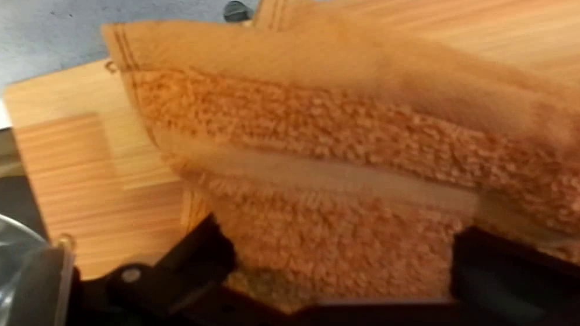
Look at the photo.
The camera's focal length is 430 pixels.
camera to the spot at pixel (534, 168) distance pls
A rough figure will do. Write numbers in words. Answer: Five inches.
camera to the spot at pixel (135, 276) distance pls
A rough figure will do. Write numbers in words. Answer: Four inches.
camera to the spot at pixel (13, 235) distance pls
A rough figure will do. Write numbers in words. Answer: Ten inches.
camera to the spot at pixel (383, 91) distance pls
A rough figure will do. Write numbers in words. Answer: Five inches.
